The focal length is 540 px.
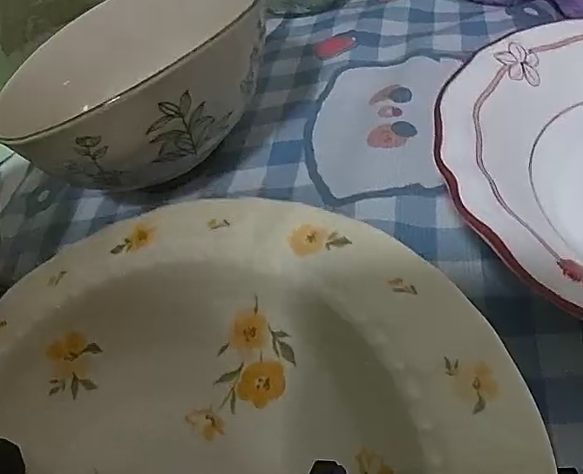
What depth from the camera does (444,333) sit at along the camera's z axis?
0.117 m

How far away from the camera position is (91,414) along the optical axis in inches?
6.17

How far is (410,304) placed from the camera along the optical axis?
0.125 meters

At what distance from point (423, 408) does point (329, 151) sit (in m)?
0.139

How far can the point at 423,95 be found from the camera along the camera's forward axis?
9.20 inches

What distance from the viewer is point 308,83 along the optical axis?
0.877ft

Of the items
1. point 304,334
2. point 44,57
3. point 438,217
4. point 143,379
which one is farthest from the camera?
point 44,57

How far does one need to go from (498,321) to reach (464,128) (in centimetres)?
6.4

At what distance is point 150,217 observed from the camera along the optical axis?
17.4 cm

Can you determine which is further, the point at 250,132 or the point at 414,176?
the point at 250,132

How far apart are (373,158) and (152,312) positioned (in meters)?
0.106

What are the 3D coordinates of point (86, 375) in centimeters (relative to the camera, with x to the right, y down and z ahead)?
(-6.8, 4.0, 16.1)

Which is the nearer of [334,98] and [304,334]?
[304,334]

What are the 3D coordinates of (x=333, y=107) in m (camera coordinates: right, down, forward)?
(0.017, -0.060, 0.246)

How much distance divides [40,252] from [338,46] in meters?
0.185

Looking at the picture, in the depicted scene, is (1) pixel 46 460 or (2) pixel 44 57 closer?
(1) pixel 46 460

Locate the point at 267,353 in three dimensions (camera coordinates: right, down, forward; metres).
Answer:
(-0.007, 0.032, 0.147)

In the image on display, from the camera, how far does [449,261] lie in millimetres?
172

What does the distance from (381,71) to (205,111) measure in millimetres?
104

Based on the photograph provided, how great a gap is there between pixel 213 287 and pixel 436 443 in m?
0.080

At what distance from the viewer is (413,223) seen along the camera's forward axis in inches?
7.32

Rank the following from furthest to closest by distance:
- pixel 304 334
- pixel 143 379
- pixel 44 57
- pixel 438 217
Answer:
pixel 44 57, pixel 438 217, pixel 143 379, pixel 304 334

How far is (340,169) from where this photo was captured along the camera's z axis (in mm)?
215
